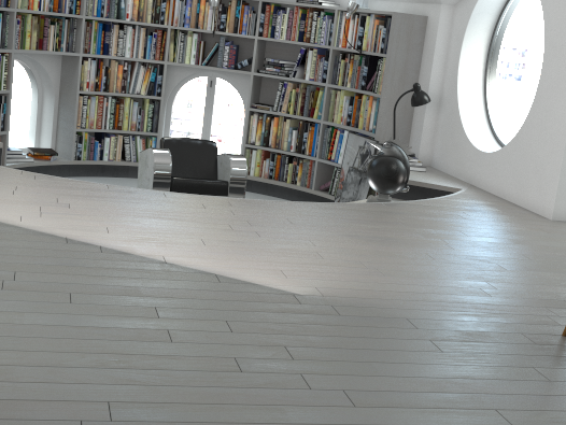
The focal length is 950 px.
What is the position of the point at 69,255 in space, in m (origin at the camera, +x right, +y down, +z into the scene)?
(-0.96, 0.19, 4.27)

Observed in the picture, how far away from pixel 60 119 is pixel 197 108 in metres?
24.9

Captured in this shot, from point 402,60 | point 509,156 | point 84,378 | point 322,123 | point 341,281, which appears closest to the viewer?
point 84,378

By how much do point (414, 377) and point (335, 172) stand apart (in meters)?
6.50

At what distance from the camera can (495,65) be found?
71.5 feet

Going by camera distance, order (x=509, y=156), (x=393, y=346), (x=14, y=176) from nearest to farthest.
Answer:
(x=393, y=346)
(x=14, y=176)
(x=509, y=156)

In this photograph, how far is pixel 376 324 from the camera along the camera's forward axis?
382cm

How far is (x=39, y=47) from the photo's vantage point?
30.7 feet

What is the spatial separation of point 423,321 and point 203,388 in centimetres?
130

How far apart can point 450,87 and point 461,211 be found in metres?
2.24

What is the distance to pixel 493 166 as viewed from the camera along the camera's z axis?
303 inches

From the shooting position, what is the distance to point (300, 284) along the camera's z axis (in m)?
4.27

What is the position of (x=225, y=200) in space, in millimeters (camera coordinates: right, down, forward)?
(-362, -75, 6001)

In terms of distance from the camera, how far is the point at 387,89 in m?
8.94

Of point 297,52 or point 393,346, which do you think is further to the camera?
point 297,52

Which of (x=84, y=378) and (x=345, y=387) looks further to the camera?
(x=345, y=387)

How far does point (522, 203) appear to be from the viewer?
23.6ft

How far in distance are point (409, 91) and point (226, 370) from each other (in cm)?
572

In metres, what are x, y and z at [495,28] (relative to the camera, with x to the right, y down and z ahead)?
(1.87, -1.62, 8.39)

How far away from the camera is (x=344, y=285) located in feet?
14.2

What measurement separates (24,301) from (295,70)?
676cm

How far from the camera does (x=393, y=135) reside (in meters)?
8.52

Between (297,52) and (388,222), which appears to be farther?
(297,52)
